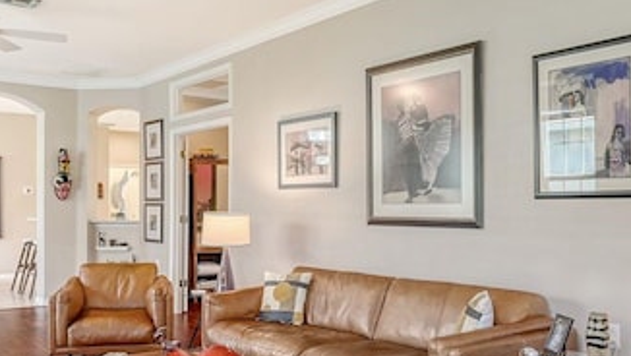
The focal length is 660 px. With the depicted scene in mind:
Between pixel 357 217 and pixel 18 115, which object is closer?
pixel 357 217

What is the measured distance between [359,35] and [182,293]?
4.02 metres

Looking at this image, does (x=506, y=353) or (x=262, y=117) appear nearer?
(x=506, y=353)

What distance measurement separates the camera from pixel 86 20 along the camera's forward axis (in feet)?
18.6

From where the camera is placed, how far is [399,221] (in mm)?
4696

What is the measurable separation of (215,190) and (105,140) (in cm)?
204

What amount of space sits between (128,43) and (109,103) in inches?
83.6

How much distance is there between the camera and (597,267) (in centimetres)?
358

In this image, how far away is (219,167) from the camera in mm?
9545

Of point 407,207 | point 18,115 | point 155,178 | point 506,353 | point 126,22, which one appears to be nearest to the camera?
point 506,353

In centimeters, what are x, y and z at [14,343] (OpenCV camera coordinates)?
(-282, 155, 596)

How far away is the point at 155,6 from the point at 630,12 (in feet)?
11.4

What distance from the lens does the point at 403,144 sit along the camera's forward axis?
4.71m

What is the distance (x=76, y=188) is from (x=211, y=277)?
2.13 m

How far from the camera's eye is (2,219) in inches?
430

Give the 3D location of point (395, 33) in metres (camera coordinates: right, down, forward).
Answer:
(0.57, -1.03, 4.83)

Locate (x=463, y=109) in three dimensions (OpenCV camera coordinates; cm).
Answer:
(94, -43, 429)

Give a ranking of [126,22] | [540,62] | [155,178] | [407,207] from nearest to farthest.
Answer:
[540,62] → [407,207] → [126,22] → [155,178]

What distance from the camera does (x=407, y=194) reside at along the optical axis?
4.66m

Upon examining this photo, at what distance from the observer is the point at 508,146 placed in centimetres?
405

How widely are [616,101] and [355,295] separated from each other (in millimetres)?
2051

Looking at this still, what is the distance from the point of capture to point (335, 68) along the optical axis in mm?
5337

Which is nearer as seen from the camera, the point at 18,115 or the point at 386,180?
the point at 386,180
